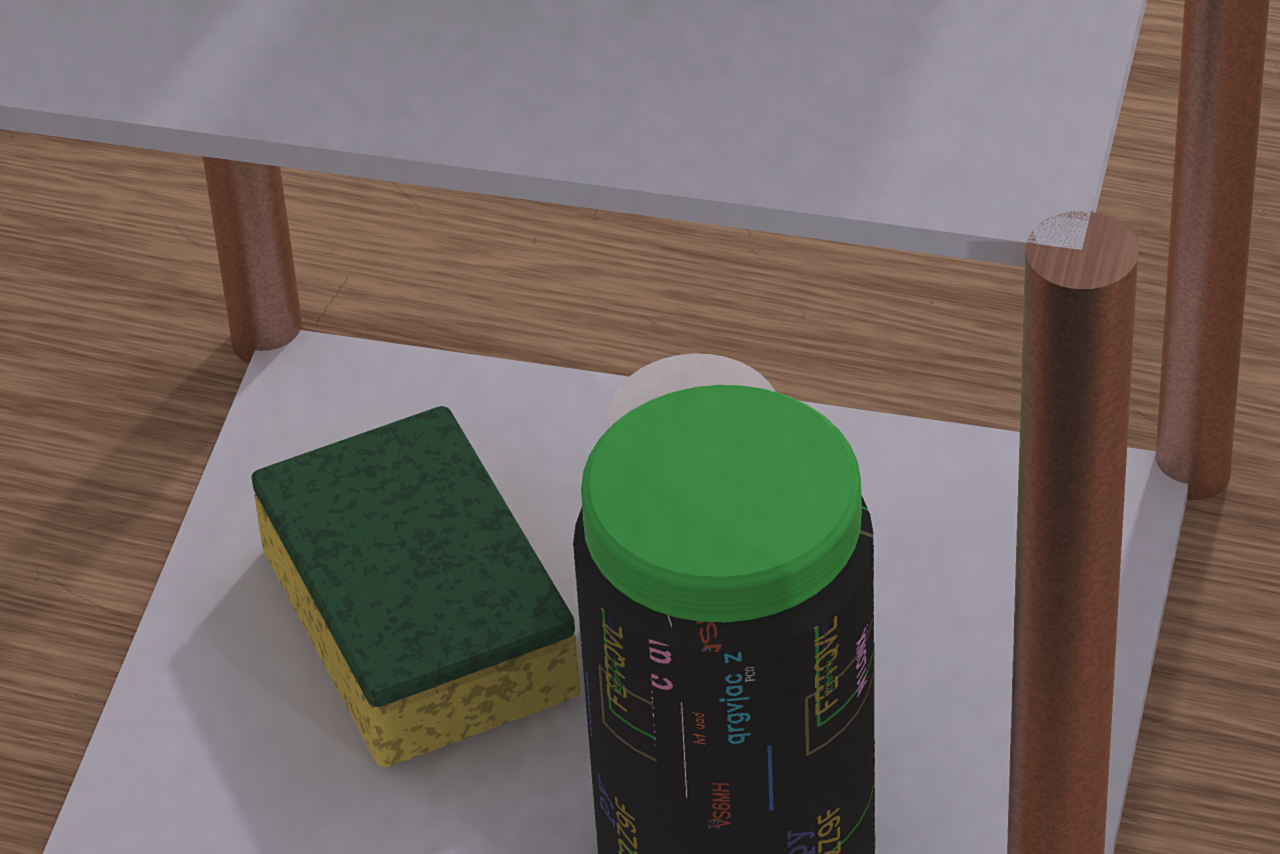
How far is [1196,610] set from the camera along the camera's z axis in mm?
1132

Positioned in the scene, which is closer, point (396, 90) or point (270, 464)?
point (396, 90)

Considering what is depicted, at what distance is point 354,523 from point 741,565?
0.628 feet

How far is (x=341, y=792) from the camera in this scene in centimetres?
109.4

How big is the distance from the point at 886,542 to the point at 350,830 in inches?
6.58

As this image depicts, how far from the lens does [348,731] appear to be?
1.108 metres

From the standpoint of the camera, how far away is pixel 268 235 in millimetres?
1176

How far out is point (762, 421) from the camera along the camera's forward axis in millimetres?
981

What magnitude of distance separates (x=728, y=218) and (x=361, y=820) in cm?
33.2

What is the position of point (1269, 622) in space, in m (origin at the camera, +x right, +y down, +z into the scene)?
(0.165, 0.051, 1.128)

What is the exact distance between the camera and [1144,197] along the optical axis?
124.2 cm

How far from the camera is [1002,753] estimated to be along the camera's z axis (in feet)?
3.587

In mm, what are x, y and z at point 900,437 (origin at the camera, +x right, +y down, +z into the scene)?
(71, 3, 1172)

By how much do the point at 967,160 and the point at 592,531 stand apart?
7.57 inches

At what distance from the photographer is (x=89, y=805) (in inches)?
43.08

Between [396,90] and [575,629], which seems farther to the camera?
[575,629]

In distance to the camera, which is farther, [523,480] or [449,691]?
[523,480]
